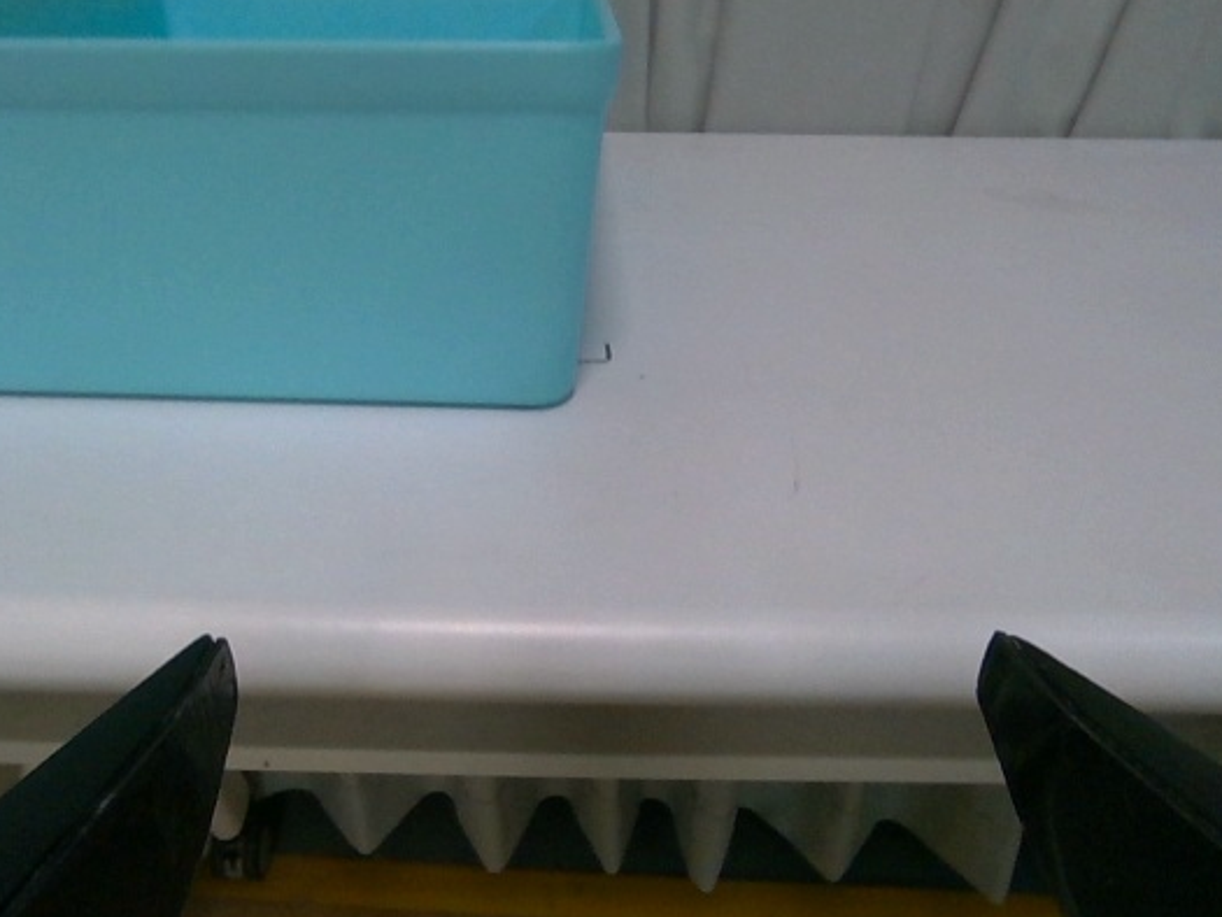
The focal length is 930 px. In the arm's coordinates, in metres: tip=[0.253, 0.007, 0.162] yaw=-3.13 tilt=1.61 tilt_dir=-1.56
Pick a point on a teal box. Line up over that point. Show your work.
Teal box: pixel (231, 205)
Going straight down, the gripper lands: below the picture
Error right in the picture ≈ -0.089 m
Error up in the picture ≈ 0.191 m
Picture right, in the arm's axes = (cos(yaw), sin(yaw)) = (cos(-3.13), sin(-3.13)) = (-1.000, -0.012)
Picture up, in the arm's axes = (-sin(yaw), cos(yaw)) = (0.012, -1.000)
Move = error right × picture right + error up × picture up = -0.089 × (-1.000, -0.012) + 0.191 × (0.012, -1.000) = (0.091, -0.190) m
Goal = tip + move = (0.253, 0.007) + (0.091, -0.190) = (0.344, -0.183) m
Distance to move = √(0.091² + (-0.190)²) = 0.211 m
Lined up before the move (within 0.02 m)? 0.211 ≥ 0.02, so no
